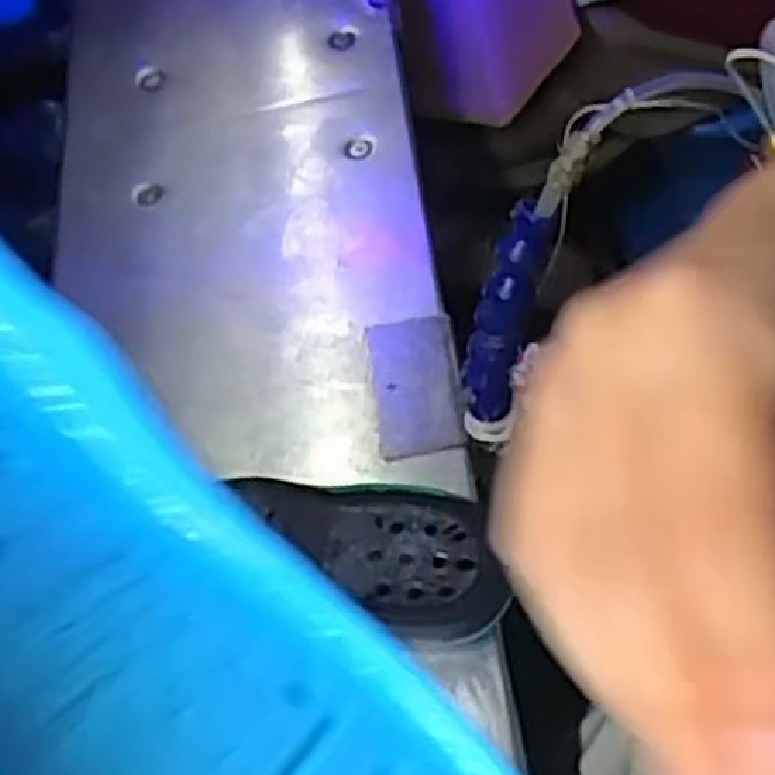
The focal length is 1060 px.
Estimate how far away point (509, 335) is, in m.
0.510
